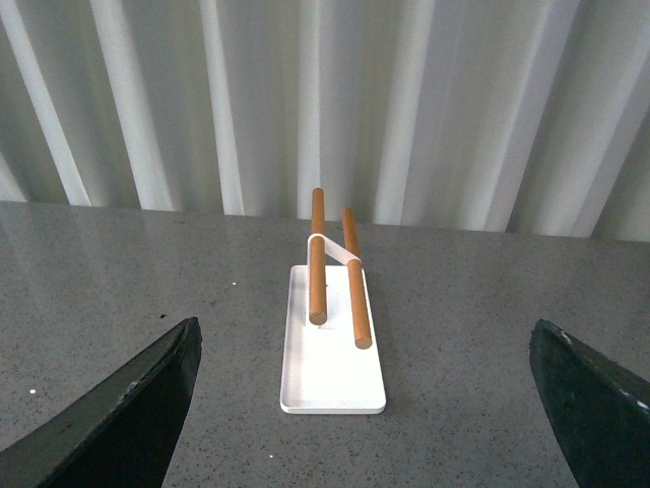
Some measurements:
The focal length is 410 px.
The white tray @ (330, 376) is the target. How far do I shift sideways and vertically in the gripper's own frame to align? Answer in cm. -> 0.2 cm to the left, 26.7 cm down
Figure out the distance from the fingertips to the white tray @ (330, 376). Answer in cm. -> approximately 35.5 cm
